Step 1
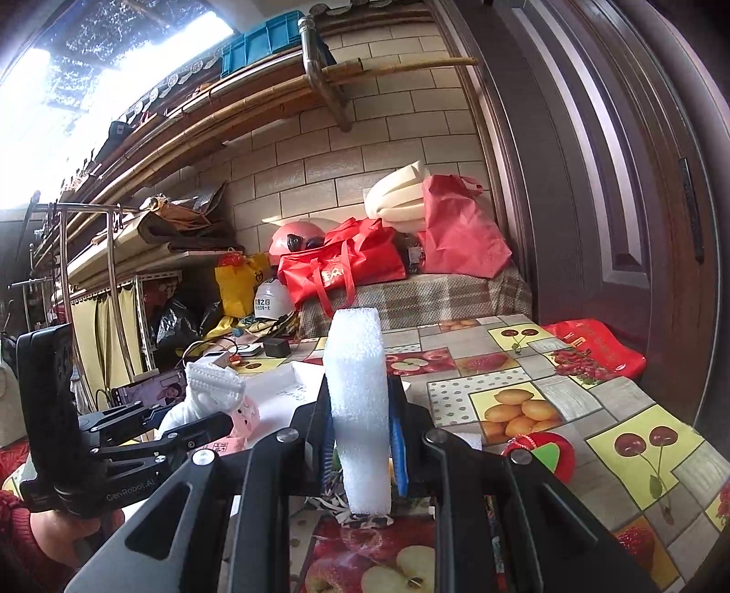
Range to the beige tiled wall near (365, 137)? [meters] 1.090 metres
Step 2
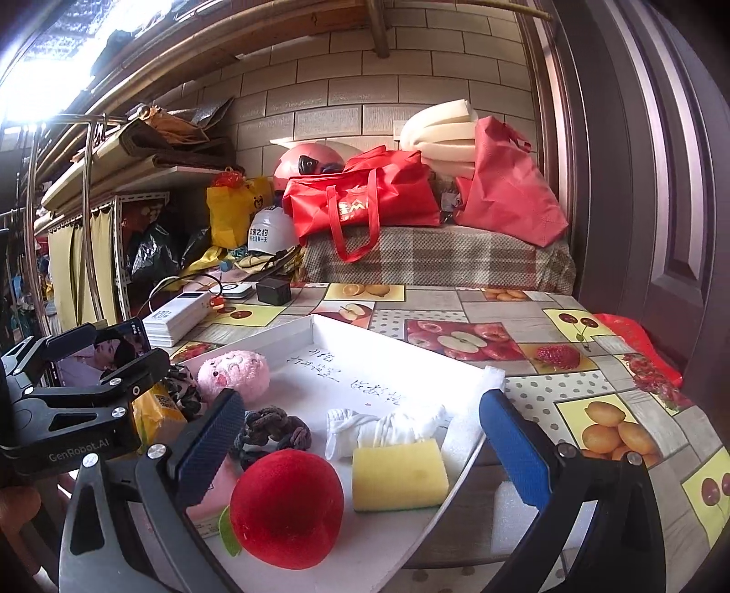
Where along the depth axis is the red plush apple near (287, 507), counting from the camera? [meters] 0.092 metres
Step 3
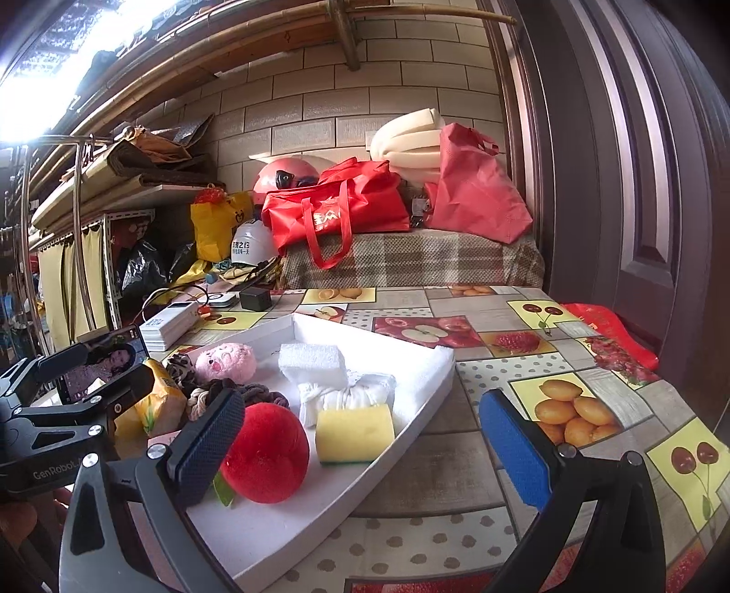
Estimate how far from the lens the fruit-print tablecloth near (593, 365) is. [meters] 0.272 metres
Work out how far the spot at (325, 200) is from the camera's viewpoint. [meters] 0.726 metres
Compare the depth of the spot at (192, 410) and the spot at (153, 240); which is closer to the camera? the spot at (192, 410)
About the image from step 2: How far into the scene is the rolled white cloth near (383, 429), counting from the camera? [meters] 0.176 metres
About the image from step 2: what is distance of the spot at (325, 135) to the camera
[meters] 0.914 metres
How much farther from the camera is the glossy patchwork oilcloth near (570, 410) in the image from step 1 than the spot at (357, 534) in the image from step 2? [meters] 0.121 metres
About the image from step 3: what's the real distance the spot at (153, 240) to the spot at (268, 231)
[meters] 0.531 metres
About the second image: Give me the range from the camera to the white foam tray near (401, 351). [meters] 0.257 metres
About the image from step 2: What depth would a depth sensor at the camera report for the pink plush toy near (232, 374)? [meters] 0.225 metres
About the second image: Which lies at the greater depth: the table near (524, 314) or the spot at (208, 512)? the table near (524, 314)
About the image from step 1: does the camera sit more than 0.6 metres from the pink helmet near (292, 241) yes
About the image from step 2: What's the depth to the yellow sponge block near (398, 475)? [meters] 0.146 metres
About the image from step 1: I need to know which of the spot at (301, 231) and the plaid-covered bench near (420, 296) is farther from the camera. the spot at (301, 231)
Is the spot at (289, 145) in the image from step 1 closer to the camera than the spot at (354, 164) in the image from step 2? no
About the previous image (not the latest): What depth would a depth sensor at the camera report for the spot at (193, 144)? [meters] 0.763 metres
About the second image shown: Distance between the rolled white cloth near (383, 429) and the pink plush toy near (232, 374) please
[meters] 0.139 metres
